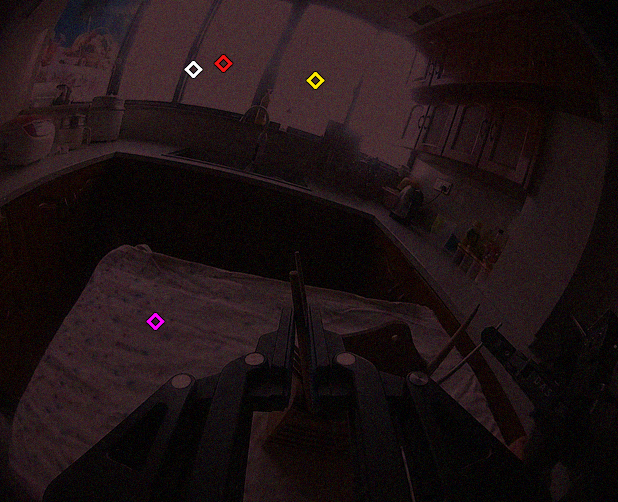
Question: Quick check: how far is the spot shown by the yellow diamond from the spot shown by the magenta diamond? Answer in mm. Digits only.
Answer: 1868

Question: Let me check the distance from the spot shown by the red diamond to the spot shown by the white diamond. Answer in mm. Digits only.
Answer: 247

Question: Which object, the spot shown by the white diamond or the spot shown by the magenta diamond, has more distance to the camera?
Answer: spot shown by the white diamond

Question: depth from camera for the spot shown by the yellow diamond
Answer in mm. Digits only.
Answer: 1464

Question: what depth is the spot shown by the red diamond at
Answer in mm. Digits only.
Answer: 1331

